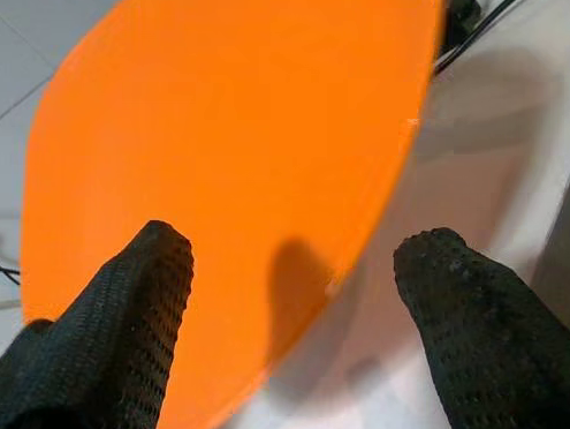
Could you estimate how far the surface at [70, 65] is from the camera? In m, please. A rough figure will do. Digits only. 0.28
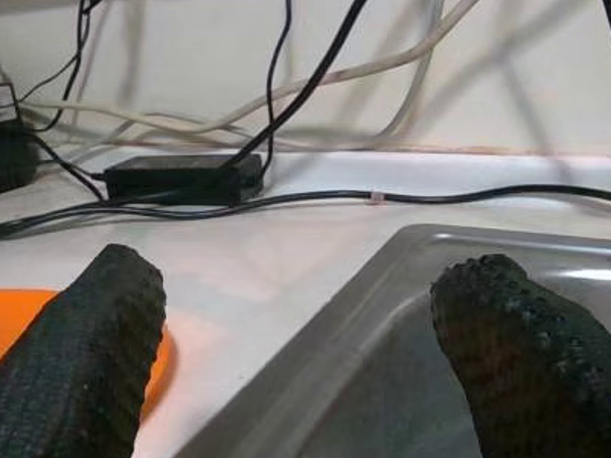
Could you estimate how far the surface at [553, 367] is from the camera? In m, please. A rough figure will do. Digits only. 0.07
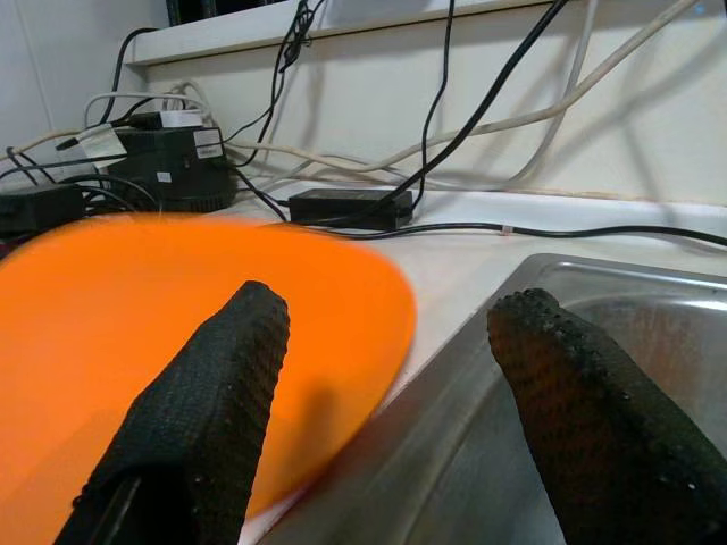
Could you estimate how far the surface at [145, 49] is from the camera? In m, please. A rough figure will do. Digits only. 0.68
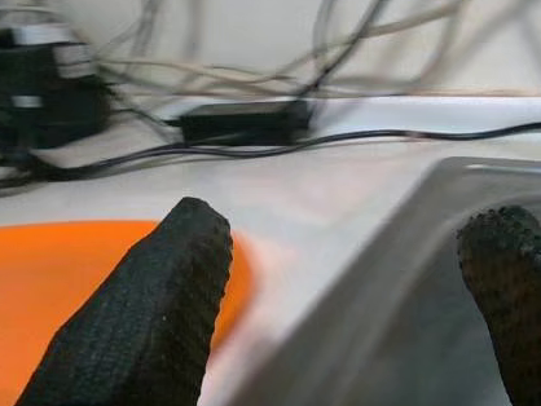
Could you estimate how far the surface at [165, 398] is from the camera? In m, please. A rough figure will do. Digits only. 0.07
